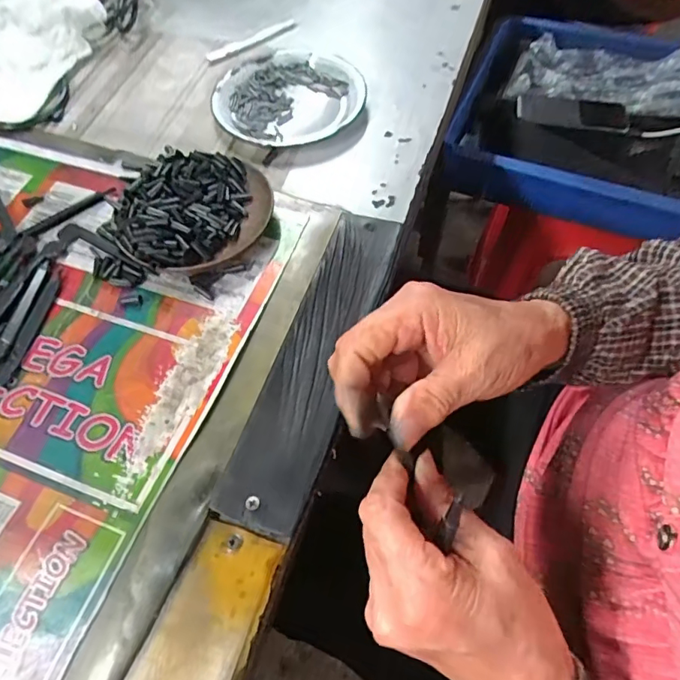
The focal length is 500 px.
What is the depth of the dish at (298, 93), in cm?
44.8
